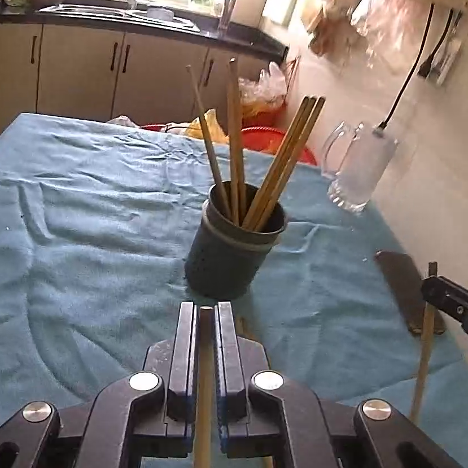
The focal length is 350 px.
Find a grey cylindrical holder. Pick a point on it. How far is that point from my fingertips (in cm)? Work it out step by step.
Where the fingertips would meet: pixel (205, 313), depth ≈ 13.1 cm
Grey cylindrical holder: pixel (226, 257), depth ≈ 32.9 cm
Ahead = object depth − fingertip depth = 32.9 − 13.1 = 19.8 cm
Right of the fingertips ≈ 1.9 cm
Down from the fingertips ≈ -0.2 cm
Distance = √(ahead² + right² + down²) = √(19.8² + 1.9² + (-0.2)²) = 19.9 cm
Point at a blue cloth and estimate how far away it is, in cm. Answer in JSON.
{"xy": [40, 285], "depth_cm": 31.3}
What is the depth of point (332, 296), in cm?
41.7
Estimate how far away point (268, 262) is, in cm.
43.8
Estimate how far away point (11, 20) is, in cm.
116.0
